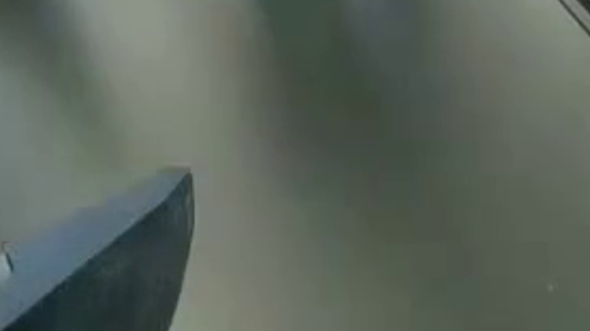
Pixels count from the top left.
Question: What's the distance from my viewpoint to pixel (390,274) in mm? A rough figure will do. Spell it out.
Answer: Two hundred eighty-three millimetres

Question: What's the range from the camera to pixel (133,22) in mm? A rough figure will do. Spell it out.
Answer: Four hundred nine millimetres

Question: In three-dimensional space, how far apart are pixel (127,73) and pixel (390,274) in mm? A rough figure will do. Spell it out.
Answer: One hundred ninety millimetres

Question: Tell me if pixel (127,73) is nearer to the camera than 740 millimetres.
Answer: Yes

Question: Along the viewing direction, how far away is pixel (125,184) in mm? A rough figure will do. Spell it out.
Answer: Three hundred forty millimetres

Question: Camera distance of pixel (274,127) in mm? A rough figure will do. Spell it out.
Answer: Three hundred forty millimetres

Question: Quick sanity check: pixel (103,169) more than 800 millimetres out from the camera?
Answer: No

Question: Can you tell how far pixel (120,69) is from the camera in mm? A rough figure will do. Spell it out.
Answer: Three hundred eighty-seven millimetres

